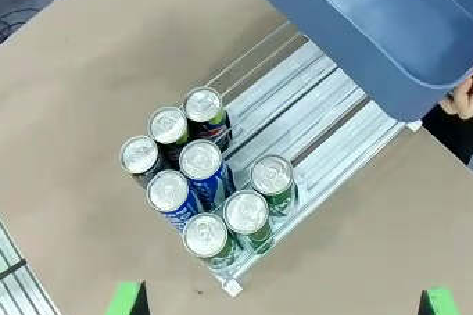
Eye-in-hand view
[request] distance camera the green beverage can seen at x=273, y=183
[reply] 57.8cm
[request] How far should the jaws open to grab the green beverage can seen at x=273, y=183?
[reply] 4.5cm
